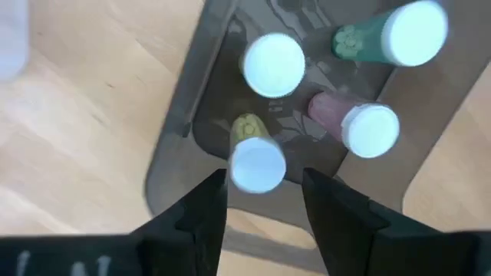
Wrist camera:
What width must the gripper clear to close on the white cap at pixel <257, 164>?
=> Looks like 25 mm.
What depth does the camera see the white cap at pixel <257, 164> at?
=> About 109 mm.
